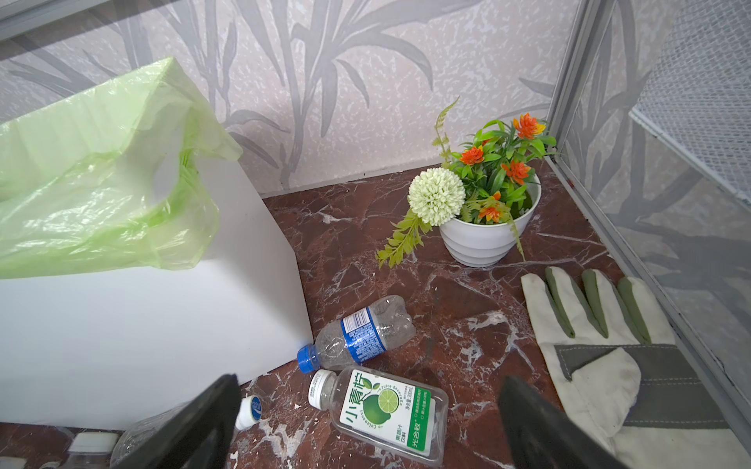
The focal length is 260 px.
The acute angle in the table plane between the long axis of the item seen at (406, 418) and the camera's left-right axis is 15 degrees.
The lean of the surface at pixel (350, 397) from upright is 86 degrees.
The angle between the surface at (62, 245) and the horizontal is 76 degrees.
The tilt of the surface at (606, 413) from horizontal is 11 degrees.
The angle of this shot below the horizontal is 49 degrees.
